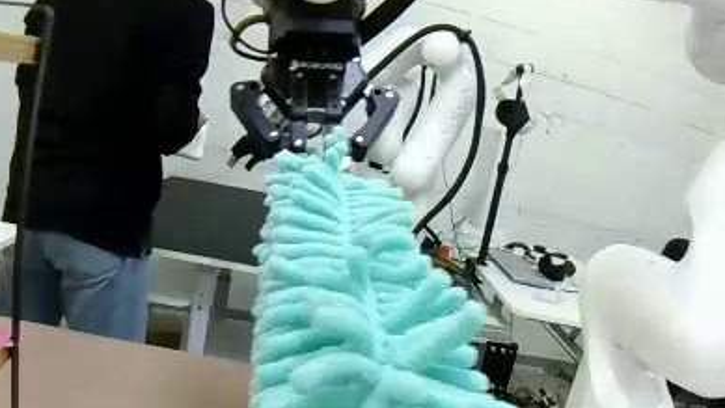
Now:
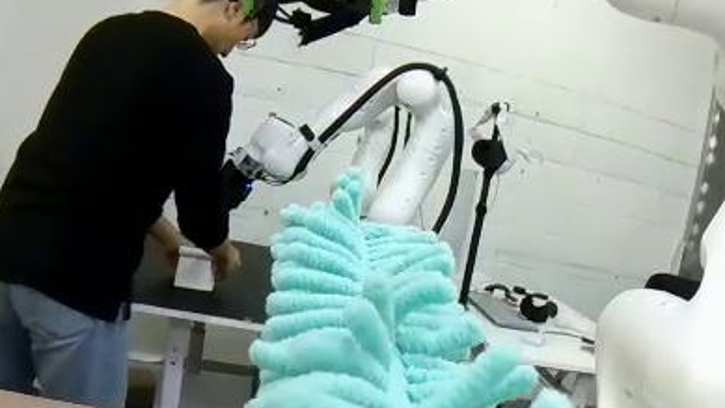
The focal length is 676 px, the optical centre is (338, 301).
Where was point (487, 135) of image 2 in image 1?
[511, 95]
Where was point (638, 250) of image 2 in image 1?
[662, 214]
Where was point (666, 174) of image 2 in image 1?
[691, 141]
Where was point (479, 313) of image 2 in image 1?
[498, 269]
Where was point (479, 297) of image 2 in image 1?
[499, 254]
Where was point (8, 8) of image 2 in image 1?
out of view
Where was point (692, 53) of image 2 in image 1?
hidden
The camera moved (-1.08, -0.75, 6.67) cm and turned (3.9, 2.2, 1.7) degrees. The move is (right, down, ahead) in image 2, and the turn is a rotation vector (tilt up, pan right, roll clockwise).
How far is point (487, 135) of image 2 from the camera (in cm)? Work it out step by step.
In image 1: (511, 95)
Lens distortion: too large to triangulate
Depth by eye: about 209.9 cm
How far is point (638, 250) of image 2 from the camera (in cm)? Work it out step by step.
In image 1: (662, 214)
Lens distortion: too large to triangulate
Depth by eye: about 357.5 cm
